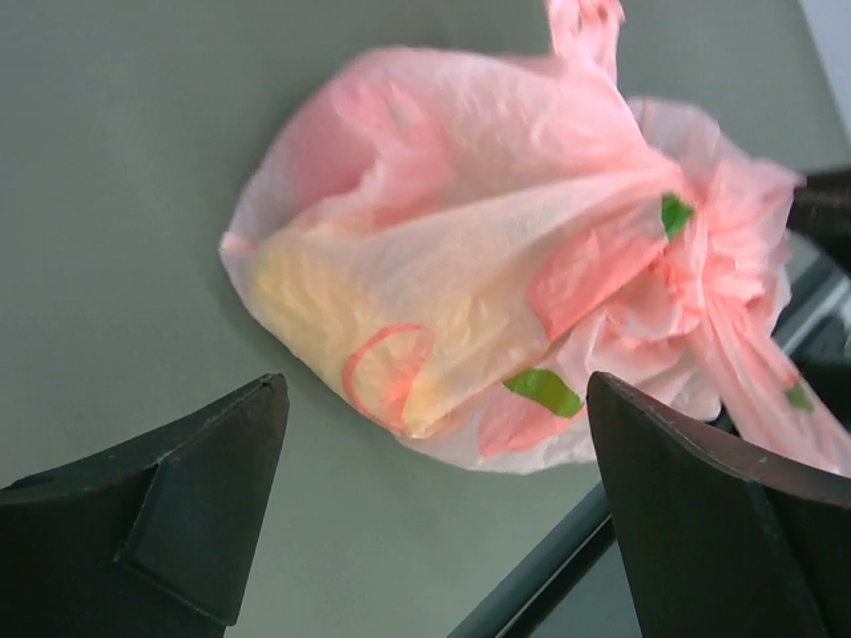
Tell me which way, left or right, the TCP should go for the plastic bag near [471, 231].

right

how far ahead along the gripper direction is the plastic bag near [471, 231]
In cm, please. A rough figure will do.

8

